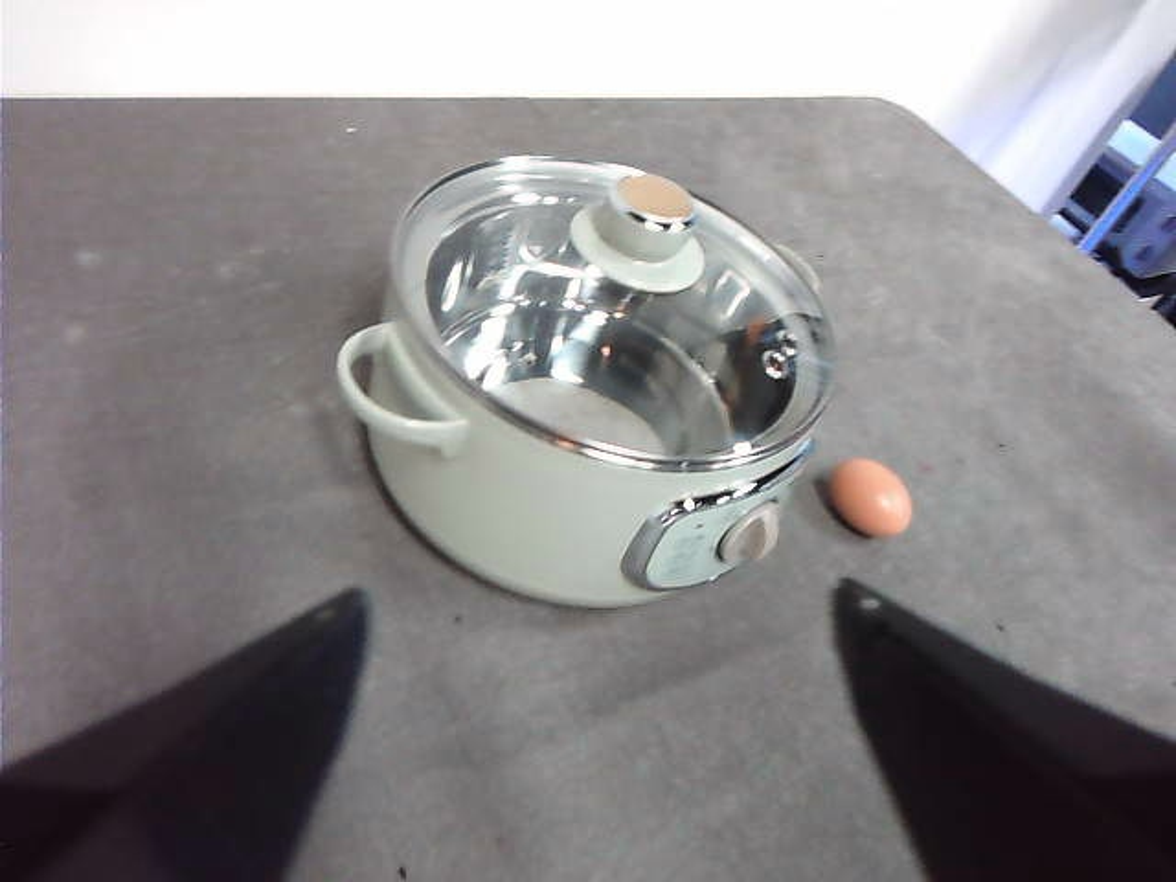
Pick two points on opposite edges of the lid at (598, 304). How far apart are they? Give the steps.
Actual size: about 23.5 cm
Opposite edges: (417, 199), (809, 427)
Size in the image = sqrt((809 - 417)^2 + (427 - 199)^2) = 453 px
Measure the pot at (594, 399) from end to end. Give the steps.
Actual size: about 21.4 cm
Opposite edges: (388, 291), (791, 480)
Size in the image = sqrt((791 - 388)^2 + (480 - 291)^2) = 445 px
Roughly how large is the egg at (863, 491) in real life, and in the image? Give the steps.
Actual size: about 5.7 cm
Opposite edges: (838, 466), (902, 529)
Size in the image = sqrt((902 - 838)^2 + (529 - 466)^2) = 90 px
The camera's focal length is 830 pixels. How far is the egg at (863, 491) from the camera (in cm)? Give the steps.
Depth = focal length * actual size / size in the image = 830 * 5.7 / 90 = 52.6 cm
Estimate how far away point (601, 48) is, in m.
0.864
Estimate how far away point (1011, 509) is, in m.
0.616
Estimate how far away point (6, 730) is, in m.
0.349
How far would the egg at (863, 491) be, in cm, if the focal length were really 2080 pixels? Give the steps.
Depth = focal length * actual size / size in the image = 2080 * 5.7 / 90 = 131.7 cm
